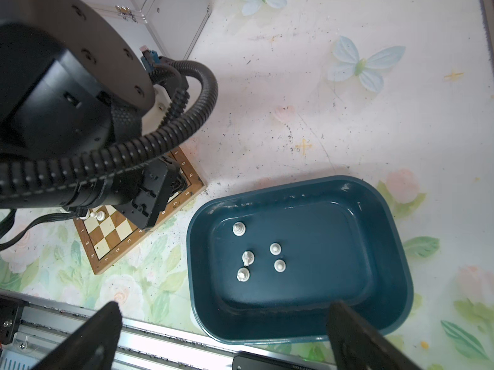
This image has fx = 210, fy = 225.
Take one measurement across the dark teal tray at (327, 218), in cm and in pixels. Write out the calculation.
Real size ≈ 24.6 cm
Opposite edges: (188, 270), (403, 251)
Size in pixels = √((403 − 188)² + (270 − 251)²) = 216 px
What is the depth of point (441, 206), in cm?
28.1
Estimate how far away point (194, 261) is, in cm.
28.7
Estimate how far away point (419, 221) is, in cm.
28.3
